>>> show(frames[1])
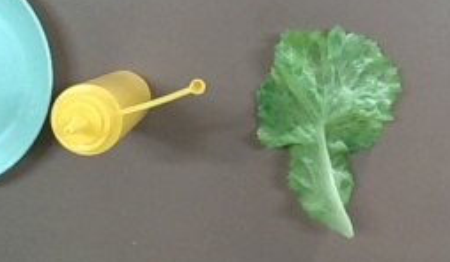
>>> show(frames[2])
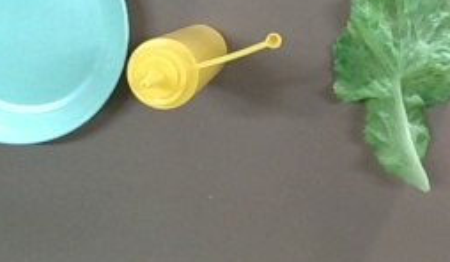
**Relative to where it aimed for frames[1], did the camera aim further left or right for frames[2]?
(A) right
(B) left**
B

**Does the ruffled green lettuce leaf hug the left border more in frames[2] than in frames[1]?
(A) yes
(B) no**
B

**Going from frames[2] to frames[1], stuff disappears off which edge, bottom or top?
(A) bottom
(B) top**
A

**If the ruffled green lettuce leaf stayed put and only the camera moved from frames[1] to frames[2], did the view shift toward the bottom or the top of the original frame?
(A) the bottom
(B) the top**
A

